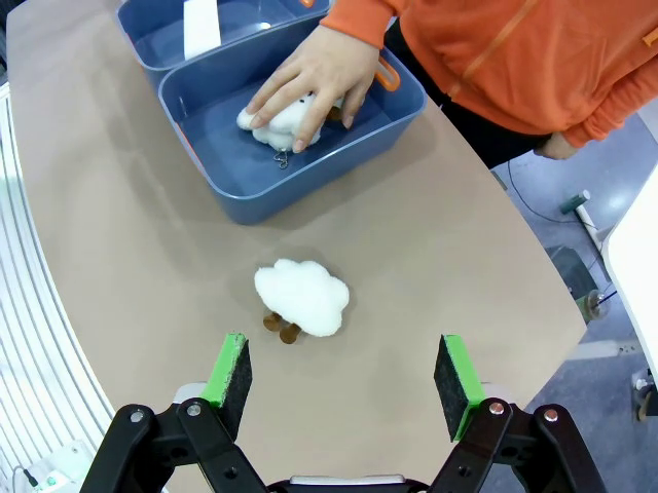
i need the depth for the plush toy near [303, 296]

approx. 38.0 centimetres

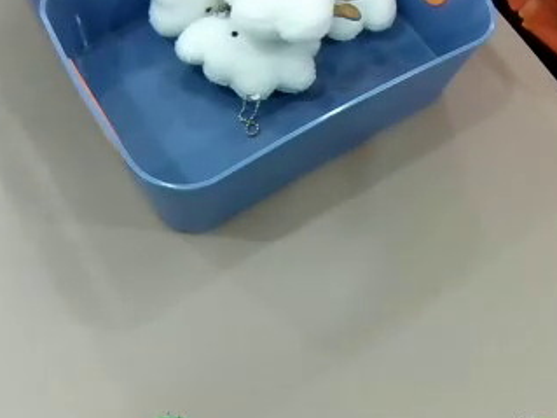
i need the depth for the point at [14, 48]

approx. 49.4 centimetres

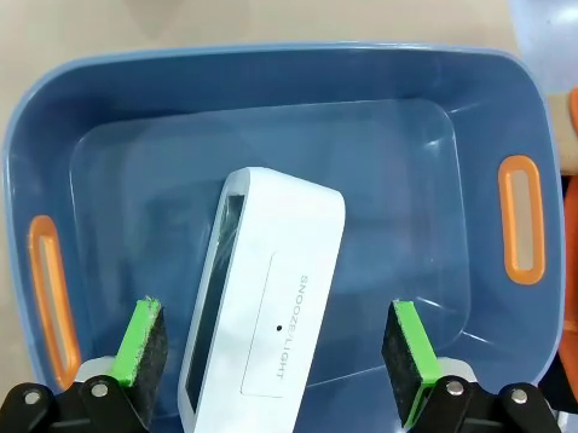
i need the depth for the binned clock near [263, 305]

approx. 18.6 centimetres

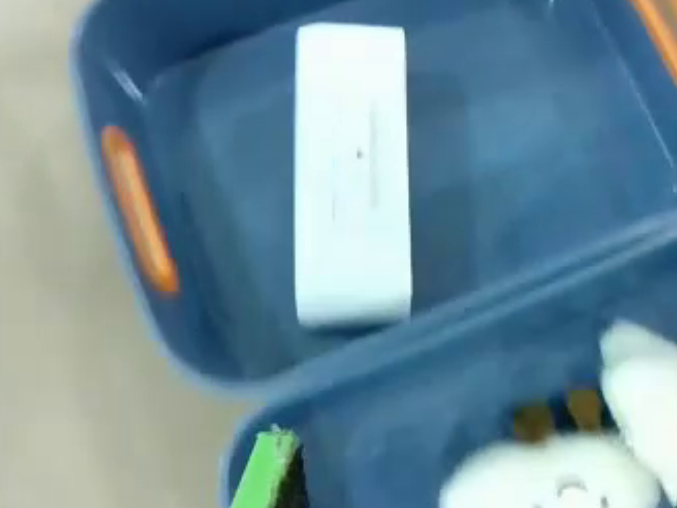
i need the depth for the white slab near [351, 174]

approx. 30.7 centimetres

